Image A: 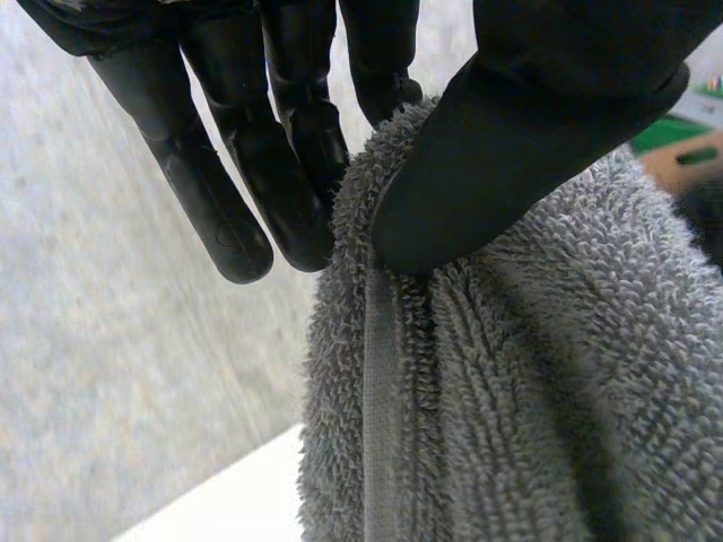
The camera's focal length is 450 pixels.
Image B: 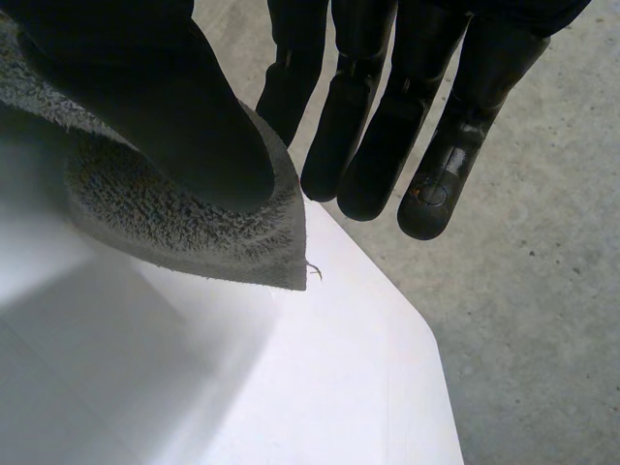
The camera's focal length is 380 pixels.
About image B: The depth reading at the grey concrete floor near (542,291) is 63.1 cm.
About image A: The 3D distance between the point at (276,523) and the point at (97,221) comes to 46.5 cm.
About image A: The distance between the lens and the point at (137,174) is 64.7 cm.
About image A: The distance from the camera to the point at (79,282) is 60.3 cm.
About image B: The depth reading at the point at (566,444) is 68.6 cm.
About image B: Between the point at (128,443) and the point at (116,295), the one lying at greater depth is the point at (116,295).
